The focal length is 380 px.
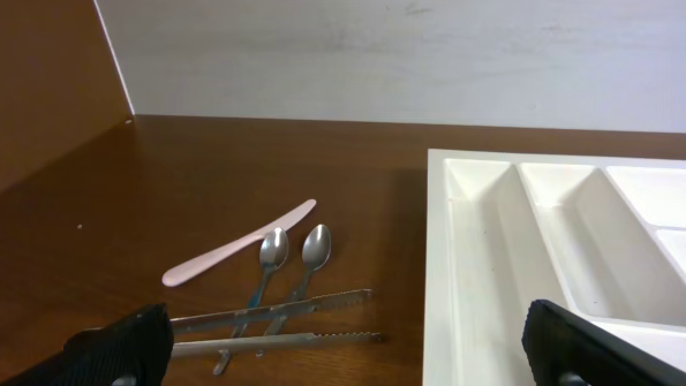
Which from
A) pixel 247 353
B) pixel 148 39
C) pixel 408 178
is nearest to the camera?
pixel 247 353

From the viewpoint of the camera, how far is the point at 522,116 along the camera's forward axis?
56.4 centimetres

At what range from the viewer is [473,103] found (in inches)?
22.37

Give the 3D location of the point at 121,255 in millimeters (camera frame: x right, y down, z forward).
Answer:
(-222, 62, 378)

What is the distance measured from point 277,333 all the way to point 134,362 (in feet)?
0.724

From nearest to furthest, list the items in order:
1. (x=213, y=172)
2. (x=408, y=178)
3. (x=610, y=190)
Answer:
(x=610, y=190) < (x=408, y=178) < (x=213, y=172)

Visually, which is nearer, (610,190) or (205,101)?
(610,190)

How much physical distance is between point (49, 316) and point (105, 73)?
48.0cm

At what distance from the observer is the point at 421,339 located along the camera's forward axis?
27.9 centimetres

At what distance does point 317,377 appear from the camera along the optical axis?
25.9cm

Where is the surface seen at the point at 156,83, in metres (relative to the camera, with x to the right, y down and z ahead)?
(-0.331, -0.194, 0.665)

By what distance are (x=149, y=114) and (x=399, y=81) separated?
0.468m

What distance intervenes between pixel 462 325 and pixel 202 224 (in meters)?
0.285

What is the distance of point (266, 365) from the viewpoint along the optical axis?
0.879 ft

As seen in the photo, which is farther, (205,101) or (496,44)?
(205,101)

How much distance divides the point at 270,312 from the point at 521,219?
9.53 inches

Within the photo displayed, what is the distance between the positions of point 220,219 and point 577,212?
0.388 meters

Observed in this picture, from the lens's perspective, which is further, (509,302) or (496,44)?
(496,44)

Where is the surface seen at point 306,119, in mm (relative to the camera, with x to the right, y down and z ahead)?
(-63, -126, 640)

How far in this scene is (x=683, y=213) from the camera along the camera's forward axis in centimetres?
37.6

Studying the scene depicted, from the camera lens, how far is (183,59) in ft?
2.062

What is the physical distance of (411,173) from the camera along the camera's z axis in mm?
478

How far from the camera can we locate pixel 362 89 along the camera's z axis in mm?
592
